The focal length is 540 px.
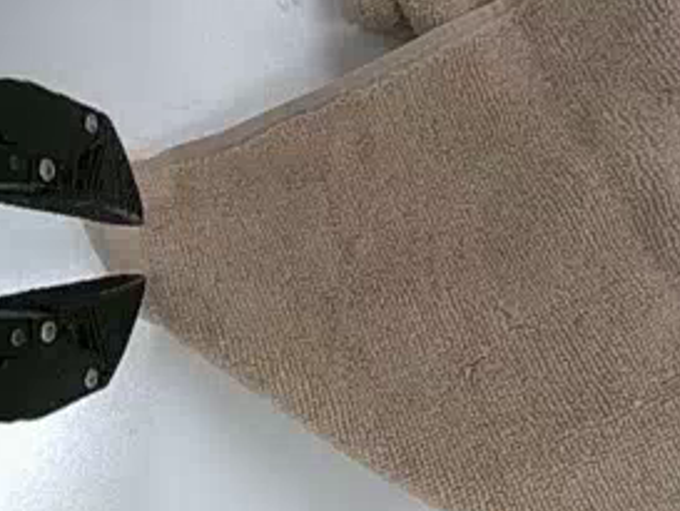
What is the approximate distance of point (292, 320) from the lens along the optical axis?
0.681 feet

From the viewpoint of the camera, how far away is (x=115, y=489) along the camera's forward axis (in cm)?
21.0

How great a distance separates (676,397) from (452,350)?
0.084 metres

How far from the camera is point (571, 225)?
212 mm

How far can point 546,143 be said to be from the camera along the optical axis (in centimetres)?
21.9

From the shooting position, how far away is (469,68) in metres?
0.225

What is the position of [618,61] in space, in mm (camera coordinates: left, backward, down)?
(-111, -215, -77)

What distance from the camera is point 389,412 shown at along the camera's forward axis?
7.94 inches

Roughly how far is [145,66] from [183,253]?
0.297 feet

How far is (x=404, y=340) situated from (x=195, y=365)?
85 millimetres

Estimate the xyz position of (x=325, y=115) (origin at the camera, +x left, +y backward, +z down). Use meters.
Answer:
(0.006, -0.224, -0.058)

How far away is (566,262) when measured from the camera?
0.211 metres

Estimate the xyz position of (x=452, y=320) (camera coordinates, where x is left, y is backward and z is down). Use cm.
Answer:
(-4.3, -21.1, 2.5)

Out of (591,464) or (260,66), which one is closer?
(591,464)

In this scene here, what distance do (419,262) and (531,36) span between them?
0.106 m

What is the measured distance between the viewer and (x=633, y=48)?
0.213 metres

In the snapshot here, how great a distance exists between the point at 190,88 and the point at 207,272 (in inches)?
3.42

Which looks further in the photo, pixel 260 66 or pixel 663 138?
pixel 260 66

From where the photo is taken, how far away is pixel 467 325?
0.210 m

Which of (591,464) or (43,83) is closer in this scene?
(591,464)

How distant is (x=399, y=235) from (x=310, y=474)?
104 mm
